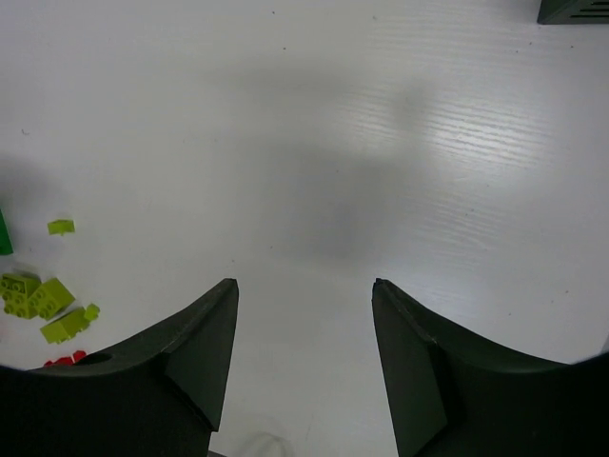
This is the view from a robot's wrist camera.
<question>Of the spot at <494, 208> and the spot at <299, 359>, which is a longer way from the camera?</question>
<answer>It would be the spot at <299, 359>.</answer>
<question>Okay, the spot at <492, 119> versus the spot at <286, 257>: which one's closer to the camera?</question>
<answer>The spot at <492, 119>, it seems.</answer>
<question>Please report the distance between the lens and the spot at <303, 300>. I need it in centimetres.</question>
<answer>It's 34.1 cm away.</answer>
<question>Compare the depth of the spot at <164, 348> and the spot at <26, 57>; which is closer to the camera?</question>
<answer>I'd say the spot at <164, 348>.</answer>
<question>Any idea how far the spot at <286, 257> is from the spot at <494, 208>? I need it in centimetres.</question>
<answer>Looks like 17.3 cm.</answer>
